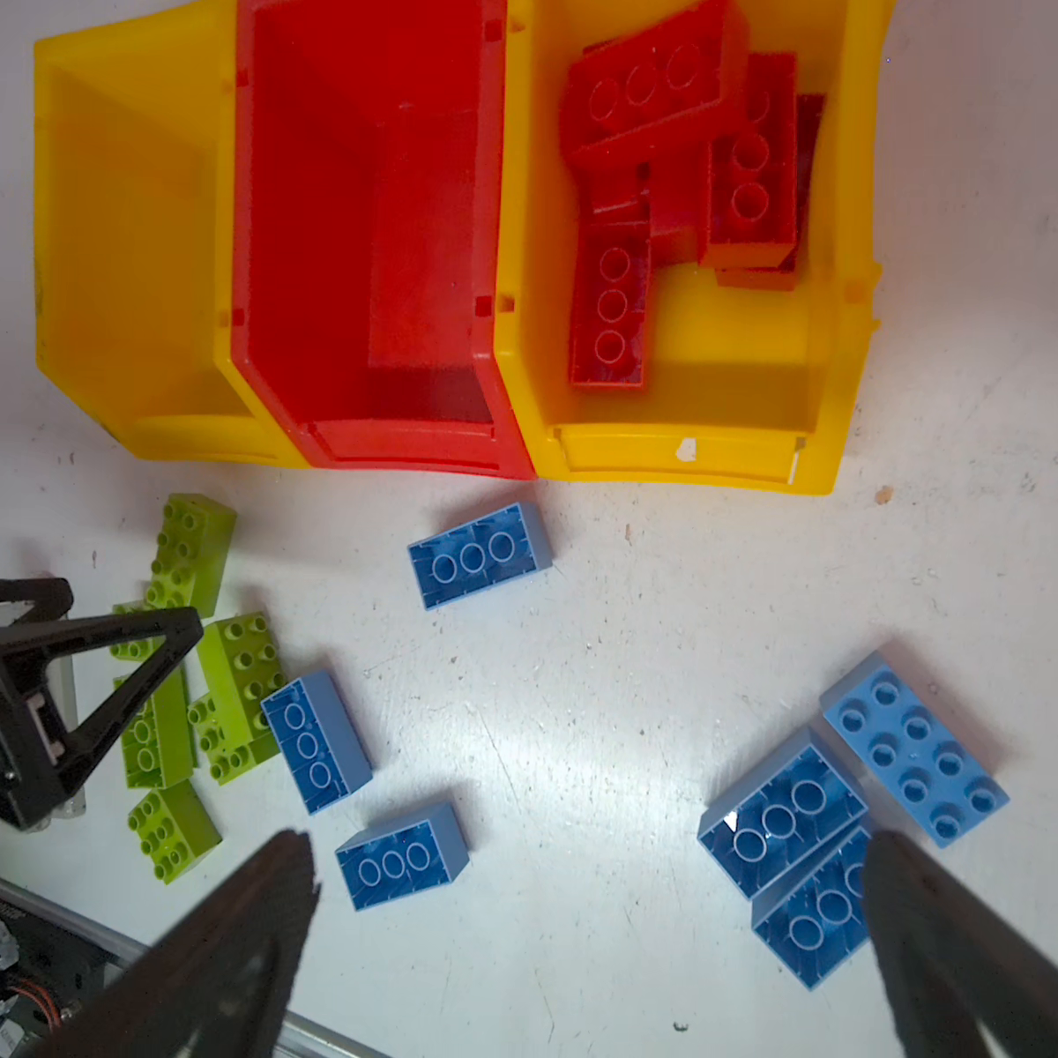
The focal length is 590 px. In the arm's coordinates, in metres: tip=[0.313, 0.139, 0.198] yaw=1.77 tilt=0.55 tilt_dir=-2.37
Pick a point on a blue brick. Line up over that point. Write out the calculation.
Blue brick: at (916, 758)
Going straight down, the gripper lands at: (702, 637)
Gap right in the picture ≈ 0.084 m
Gap up in the picture ≈ -0.036 m
Picture right, in the arm's axes = (cos(yaw), sin(yaw)) = (cos(1.77), sin(1.77)) = (-0.198, 0.980)
Picture up, in the arm's axes = (-sin(yaw), cos(yaw)) = (-0.980, -0.198)
Move = gap right × picture right + gap up × picture up = 0.084 × (-0.198, 0.980) + (-0.036) × (-0.980, -0.198) = (0.019, 0.089) m
Target = tip + move = (0.313, 0.139) + (0.019, 0.089) = (0.332, 0.228) m
Length of the move = √(0.019² + 0.089²) = 0.091 m
Lined up before the move (within 0.02 m)? 0.091 ≥ 0.02, so no
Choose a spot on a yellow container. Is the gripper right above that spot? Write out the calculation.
Yellow container: at (134, 82)
Going straight down, the gripper lands at: (702, 637)
Gap right in the picture ≈ -0.260 m
Gap up in the picture ≈ 0.247 m
Picture right, in the arm's axes = (cos(yaw), sin(yaw)) = (cos(1.77), sin(1.77)) = (-0.198, 0.980)
Picture up, in the arm's axes = (-sin(yaw), cos(yaw)) = (-0.980, -0.198)
Move = gap right × picture right + gap up × picture up = -0.260 × (-0.198, 0.980) + 0.247 × (-0.980, -0.198) = (-0.191, -0.304) m
Target = tip + move = (0.313, 0.139) + (-0.191, -0.304) = (0.122, -0.165) m
Length of the move = √((-0.191)² + (-0.304)²) = 0.359 m
Lined up (within 0.02 m)? 0.359 ≥ 0.02, so no
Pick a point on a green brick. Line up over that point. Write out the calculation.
Green brick: at (169, 821)
Going straight down, the gripper lands at: (702, 637)
Gap right in the picture ≈ -0.311 m
Gap up in the picture ≈ -0.118 m
Picture right, in the arm's axes = (cos(yaw), sin(yaw)) = (cos(1.77), sin(1.77)) = (-0.198, 0.980)
Picture up, in the arm's axes = (-sin(yaw), cos(yaw)) = (-0.980, -0.198)
Move = gap right × picture right + gap up × picture up = -0.311 × (-0.198, 0.980) + (-0.118) × (-0.980, -0.198) = (0.177, -0.281) m
Target = tip + move = (0.313, 0.139) + (0.177, -0.281) = (0.490, -0.142) m
Length of the move = √(0.177² + (-0.281)²) = 0.332 m
Lined up before the move (within 0.02 m)? 0.332 ≥ 0.02, so no
